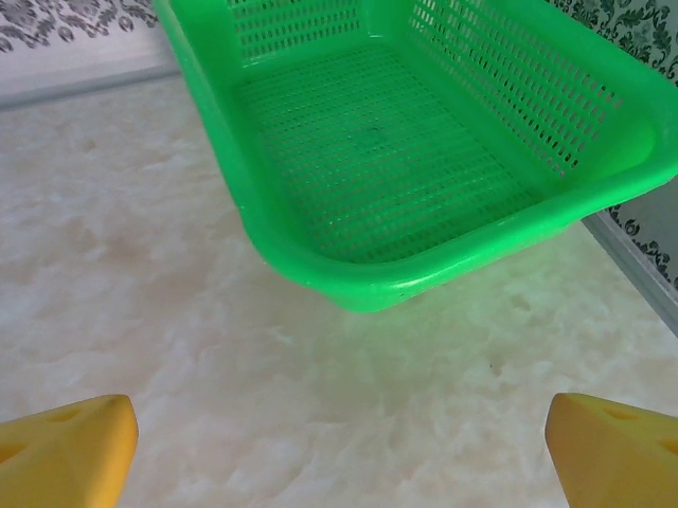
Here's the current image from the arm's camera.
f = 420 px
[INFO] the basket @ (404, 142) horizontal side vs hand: Right
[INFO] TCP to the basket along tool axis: 0.298 meters
